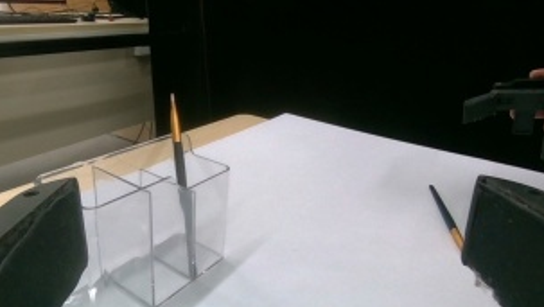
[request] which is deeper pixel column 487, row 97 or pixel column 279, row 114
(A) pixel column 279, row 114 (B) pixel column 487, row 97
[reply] A
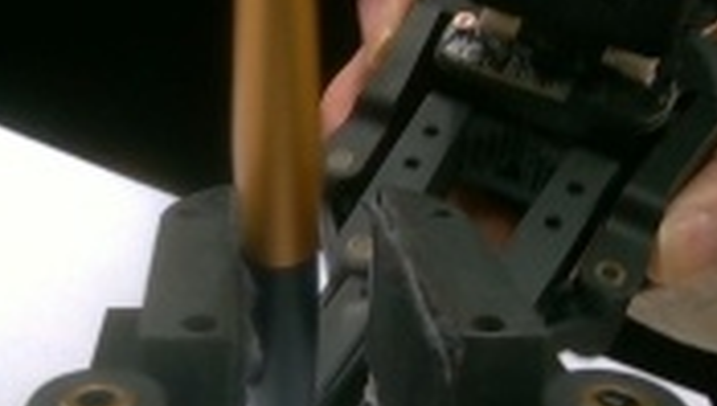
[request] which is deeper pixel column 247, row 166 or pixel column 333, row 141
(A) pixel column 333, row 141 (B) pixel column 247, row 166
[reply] A
